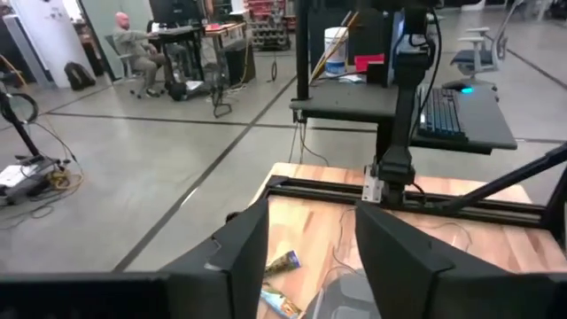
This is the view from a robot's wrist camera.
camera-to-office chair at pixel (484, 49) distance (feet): 10.9
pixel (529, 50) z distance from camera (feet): 14.3
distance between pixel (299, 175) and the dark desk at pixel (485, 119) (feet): 2.3
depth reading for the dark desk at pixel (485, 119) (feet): 3.4
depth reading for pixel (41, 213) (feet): 7.6
